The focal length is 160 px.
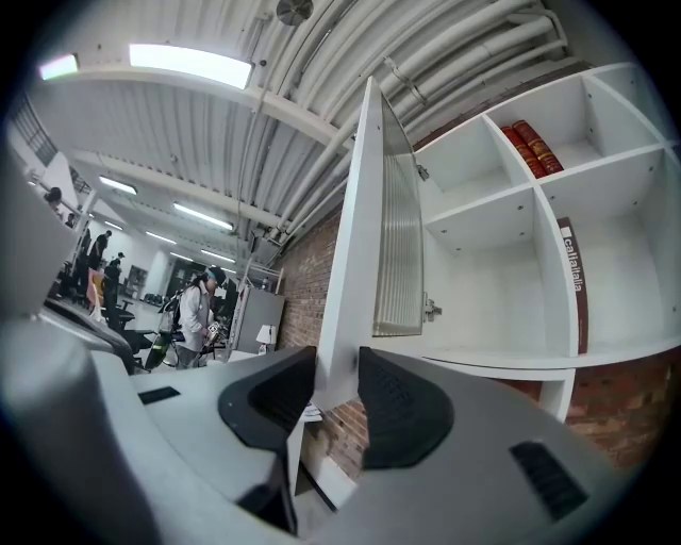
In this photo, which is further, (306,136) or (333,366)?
(306,136)

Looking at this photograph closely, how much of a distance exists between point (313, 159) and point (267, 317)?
6.636 feet

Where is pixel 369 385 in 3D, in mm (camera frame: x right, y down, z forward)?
(18, 71, 86)

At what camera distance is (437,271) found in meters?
0.373

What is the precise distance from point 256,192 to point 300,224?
0.952m

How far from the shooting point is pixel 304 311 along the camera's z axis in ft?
5.350

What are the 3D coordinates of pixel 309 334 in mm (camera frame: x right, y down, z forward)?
(-290, 590, 1397)

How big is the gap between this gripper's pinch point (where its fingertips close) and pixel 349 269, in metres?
0.055

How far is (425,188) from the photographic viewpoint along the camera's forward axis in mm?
439

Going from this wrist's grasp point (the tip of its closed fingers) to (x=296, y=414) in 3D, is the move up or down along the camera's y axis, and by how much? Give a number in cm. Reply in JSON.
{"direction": "down", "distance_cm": 2.8}

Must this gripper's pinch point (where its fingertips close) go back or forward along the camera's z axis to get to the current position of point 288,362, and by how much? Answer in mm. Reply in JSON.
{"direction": "back", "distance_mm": 33}

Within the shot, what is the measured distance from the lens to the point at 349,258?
0.369 feet

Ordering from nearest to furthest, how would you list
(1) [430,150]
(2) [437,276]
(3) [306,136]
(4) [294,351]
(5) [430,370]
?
(5) [430,370] < (4) [294,351] < (2) [437,276] < (1) [430,150] < (3) [306,136]

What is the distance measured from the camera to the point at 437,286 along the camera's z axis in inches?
14.15

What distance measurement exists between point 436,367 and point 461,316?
47.1 centimetres

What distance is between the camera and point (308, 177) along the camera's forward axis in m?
1.391

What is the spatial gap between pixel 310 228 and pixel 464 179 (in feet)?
7.017

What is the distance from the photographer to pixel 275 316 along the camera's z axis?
80.01 inches

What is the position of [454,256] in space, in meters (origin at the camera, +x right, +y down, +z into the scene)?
(0.379, -0.048, 0.470)

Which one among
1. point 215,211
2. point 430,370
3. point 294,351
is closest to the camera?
point 430,370

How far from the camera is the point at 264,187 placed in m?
2.116

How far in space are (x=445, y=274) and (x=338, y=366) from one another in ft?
1.393

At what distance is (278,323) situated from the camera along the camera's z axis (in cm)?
203.0

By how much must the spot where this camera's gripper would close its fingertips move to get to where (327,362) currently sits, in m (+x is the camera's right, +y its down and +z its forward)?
(-0.002, 0.006, -0.012)

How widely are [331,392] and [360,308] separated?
61 mm

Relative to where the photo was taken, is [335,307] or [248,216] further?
[248,216]

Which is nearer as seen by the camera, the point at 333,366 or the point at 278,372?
the point at 278,372
